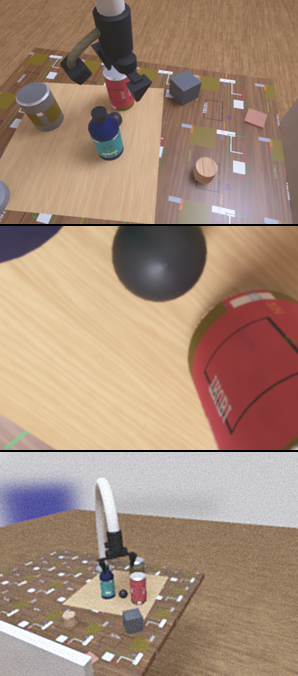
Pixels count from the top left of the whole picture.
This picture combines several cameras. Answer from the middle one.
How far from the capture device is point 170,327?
0.238 m

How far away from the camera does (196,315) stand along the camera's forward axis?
237mm

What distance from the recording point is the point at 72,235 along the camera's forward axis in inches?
8.53

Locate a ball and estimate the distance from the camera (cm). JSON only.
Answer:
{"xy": [159, 252], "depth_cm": 18.3}

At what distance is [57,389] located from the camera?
9.65 inches

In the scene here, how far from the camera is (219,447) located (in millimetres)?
174

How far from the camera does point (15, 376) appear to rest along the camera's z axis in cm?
24.0

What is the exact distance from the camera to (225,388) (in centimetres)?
17.6

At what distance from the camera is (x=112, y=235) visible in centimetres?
21.8
